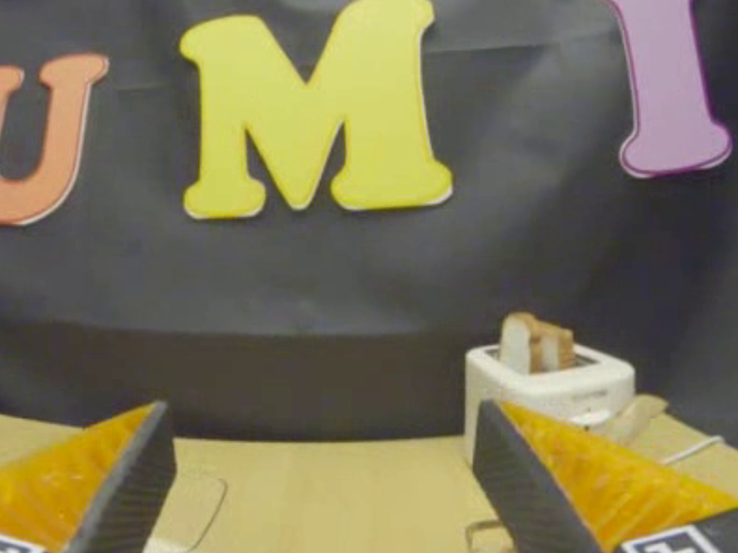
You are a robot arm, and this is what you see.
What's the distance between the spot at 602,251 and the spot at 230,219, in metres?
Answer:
0.472
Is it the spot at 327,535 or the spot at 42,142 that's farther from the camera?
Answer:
spot at 42,142
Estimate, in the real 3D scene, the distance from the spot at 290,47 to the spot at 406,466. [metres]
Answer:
0.626
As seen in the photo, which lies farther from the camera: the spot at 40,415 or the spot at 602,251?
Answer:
spot at 40,415
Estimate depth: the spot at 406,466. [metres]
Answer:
0.713
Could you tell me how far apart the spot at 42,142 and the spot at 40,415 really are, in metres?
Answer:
0.493
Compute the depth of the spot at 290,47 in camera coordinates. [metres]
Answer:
0.761
